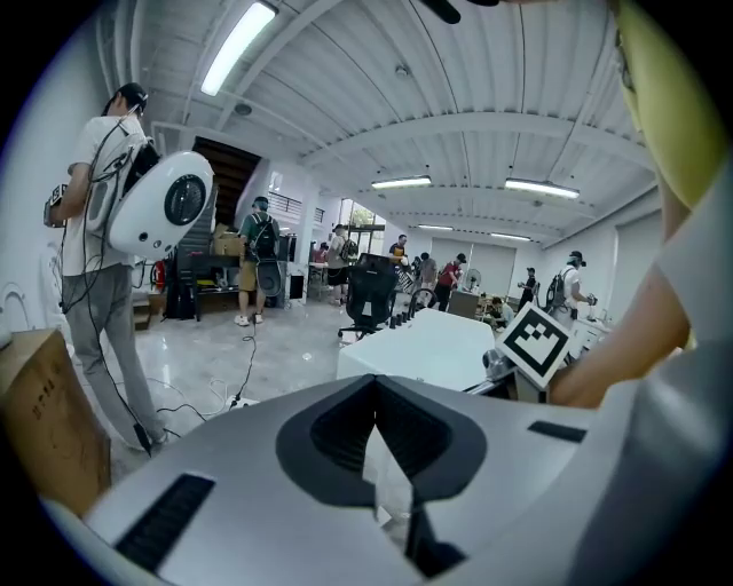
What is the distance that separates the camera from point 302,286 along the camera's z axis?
3.00 meters

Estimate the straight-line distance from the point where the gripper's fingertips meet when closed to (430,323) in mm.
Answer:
1436

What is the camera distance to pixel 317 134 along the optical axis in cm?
202.3

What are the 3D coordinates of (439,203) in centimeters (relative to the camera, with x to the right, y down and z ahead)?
(168.5, -211.7, 371.5)

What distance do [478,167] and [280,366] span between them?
3784 millimetres

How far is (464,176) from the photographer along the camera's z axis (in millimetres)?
2559

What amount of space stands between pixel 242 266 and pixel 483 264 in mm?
5030

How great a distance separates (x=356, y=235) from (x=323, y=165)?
1898mm

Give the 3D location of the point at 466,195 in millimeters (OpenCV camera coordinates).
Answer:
(1976, -1947, 2956)

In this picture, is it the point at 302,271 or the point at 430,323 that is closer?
the point at 430,323

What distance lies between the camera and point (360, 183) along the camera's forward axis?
3615 mm

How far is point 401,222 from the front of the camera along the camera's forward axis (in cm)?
439.1

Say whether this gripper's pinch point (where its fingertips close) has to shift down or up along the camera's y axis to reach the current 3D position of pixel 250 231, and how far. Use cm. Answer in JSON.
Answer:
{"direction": "up", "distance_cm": 75.1}

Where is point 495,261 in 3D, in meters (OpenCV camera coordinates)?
(3.270, -0.768, 3.858)

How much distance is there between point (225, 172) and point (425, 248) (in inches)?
187.99

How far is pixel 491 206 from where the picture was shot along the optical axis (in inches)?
127.39

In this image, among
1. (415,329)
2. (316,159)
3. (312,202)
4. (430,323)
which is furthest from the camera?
(312,202)

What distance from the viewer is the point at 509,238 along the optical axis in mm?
3613

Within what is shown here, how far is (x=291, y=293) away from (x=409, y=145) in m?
3.03

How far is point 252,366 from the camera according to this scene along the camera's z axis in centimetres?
122.7

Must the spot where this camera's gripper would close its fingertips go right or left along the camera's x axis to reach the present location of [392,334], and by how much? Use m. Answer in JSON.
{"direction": "right", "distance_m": 0.138}

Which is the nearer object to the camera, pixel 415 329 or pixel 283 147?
pixel 415 329

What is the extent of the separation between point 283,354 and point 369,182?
147.80 inches

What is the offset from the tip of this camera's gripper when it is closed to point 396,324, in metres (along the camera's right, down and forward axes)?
(0.195, 0.190, 1.122)

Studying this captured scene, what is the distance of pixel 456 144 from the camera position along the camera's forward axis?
5.940ft

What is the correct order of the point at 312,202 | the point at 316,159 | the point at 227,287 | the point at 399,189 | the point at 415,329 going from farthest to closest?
the point at 399,189 → the point at 312,202 → the point at 316,159 → the point at 227,287 → the point at 415,329

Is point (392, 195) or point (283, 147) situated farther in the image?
point (392, 195)
